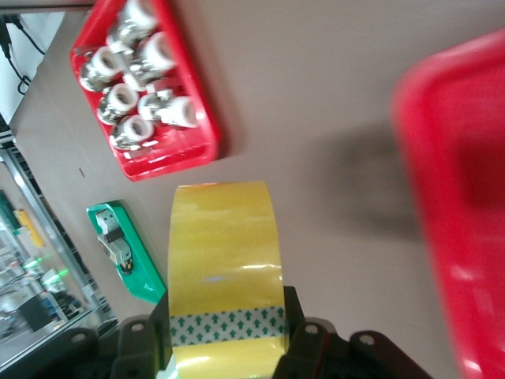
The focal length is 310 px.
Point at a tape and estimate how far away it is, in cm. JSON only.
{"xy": [225, 272], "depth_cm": 12.6}
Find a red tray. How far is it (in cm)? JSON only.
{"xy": [181, 149], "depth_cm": 49.6}
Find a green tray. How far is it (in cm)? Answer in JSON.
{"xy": [144, 284], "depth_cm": 94.5}
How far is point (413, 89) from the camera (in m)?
0.219
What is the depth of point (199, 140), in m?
0.447
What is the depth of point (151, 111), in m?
0.430
